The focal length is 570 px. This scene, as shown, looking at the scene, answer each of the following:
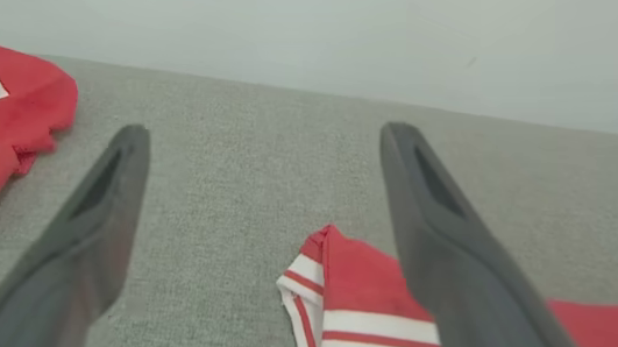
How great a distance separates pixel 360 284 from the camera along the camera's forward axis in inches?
10.23

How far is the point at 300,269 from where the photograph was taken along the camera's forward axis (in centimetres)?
28.7

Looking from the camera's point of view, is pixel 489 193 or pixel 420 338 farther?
pixel 489 193

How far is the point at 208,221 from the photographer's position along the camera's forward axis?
1.029 feet

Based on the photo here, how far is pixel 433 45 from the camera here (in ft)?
2.167

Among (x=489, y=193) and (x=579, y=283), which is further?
(x=489, y=193)

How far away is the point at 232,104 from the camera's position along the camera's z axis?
44.2 centimetres

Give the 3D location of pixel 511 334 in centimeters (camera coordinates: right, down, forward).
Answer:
(2.4, 1.9, 7.2)

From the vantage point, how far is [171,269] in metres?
0.281

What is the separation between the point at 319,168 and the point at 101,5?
1.270 feet

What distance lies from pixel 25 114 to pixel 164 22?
0.316m

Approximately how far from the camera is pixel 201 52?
0.650 meters

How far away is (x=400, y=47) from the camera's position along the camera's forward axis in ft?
2.164

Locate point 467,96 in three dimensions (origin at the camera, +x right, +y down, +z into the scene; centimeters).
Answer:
(19.1, -9.5, 69.6)

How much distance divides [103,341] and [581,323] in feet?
0.734

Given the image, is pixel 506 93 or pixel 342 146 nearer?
pixel 342 146

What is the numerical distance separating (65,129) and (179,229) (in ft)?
0.420

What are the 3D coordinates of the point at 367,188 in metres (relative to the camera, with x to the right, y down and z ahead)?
(0.037, 0.008, 0.368)

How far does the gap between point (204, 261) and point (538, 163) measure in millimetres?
279

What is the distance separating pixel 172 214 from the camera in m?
0.313

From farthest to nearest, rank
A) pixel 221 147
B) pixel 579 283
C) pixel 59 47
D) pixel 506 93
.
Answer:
1. pixel 506 93
2. pixel 59 47
3. pixel 221 147
4. pixel 579 283

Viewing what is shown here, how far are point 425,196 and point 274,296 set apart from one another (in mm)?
199

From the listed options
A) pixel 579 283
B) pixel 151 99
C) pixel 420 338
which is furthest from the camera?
pixel 151 99
